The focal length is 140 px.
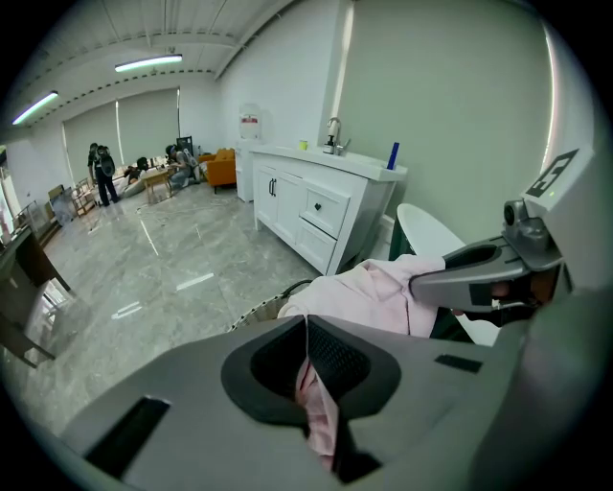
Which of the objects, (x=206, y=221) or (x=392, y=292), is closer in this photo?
(x=392, y=292)

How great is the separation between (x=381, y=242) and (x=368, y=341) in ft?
3.801

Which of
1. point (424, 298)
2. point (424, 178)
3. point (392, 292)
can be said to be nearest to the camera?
point (424, 298)

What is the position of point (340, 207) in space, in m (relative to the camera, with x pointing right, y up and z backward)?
(0.152, 0.169, -0.613)

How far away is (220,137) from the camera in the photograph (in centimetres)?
313.6

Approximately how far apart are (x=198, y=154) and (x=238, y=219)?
3.641 meters

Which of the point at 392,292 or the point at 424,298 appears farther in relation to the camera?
the point at 392,292

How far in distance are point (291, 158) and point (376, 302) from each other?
81.0 centimetres

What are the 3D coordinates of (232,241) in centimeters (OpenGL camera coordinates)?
(-69.1, 4.8, -128.2)

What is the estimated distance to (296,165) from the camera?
0.722 m

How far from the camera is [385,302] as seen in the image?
133mm

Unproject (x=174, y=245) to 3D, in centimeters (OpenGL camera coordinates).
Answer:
(-126.6, 0.3, -112.4)

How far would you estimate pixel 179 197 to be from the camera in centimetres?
205.9

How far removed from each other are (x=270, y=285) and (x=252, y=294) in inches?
5.47

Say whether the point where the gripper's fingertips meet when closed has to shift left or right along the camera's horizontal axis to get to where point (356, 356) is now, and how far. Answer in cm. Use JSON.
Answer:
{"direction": "right", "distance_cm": 1.7}

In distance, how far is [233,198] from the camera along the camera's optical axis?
2120mm

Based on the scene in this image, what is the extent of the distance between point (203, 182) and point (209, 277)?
9.674 feet

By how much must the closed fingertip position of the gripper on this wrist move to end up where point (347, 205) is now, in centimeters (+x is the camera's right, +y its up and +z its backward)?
(16.7, 22.4, -47.6)

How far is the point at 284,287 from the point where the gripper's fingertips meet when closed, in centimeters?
89.8

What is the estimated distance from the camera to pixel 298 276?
105.0cm

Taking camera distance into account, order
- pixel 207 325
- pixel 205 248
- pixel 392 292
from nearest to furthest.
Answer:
pixel 392 292 → pixel 207 325 → pixel 205 248

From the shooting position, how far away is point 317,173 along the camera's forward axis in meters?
0.641

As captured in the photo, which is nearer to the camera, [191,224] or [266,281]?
[266,281]

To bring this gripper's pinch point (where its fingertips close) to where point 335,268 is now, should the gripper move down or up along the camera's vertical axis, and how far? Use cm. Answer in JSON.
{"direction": "down", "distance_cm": 7.3}

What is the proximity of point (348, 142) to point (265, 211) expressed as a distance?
82.8 centimetres

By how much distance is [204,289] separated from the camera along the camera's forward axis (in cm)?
85.6

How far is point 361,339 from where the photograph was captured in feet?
0.224
